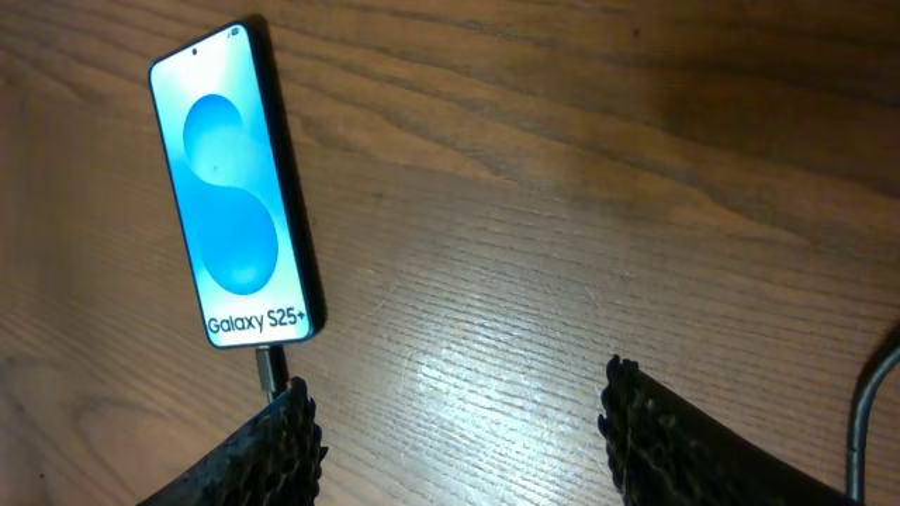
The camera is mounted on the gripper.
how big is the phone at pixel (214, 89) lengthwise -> close to 15.2 centimeters
